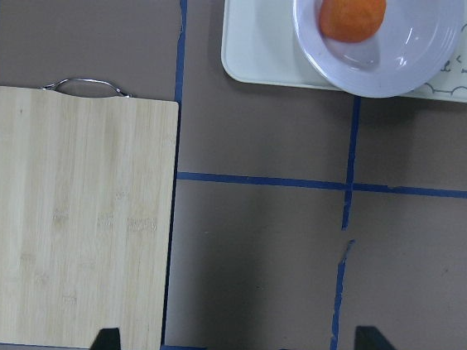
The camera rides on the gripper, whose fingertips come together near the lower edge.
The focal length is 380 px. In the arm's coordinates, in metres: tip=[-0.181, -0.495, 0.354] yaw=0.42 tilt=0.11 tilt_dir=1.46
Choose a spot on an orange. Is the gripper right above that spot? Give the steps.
Orange: pixel (349, 21)
Spot straight below the gripper: (201, 238)
Offset right in the image ≈ 0.177 m
Offset up in the image ≈ 0.262 m
Image right, in the arm's axes = (cos(yaw), sin(yaw)) = (cos(0.42), sin(0.42)) = (0.913, 0.408)
Image up, in the arm's axes = (-sin(yaw), cos(yaw)) = (-0.408, 0.913)
Move = offset right × image right + offset up × image up = 0.177 × (0.913, 0.408) + 0.262 × (-0.408, 0.913) = (0.055, 0.311) m
Target = tip + move = (-0.181, -0.495) + (0.055, 0.311) = (-0.126, -0.184) m
Length of the move = √(0.055² + 0.311²) = 0.316 m
Lined up (within 0.02 m)? 0.316 ≥ 0.02, so no
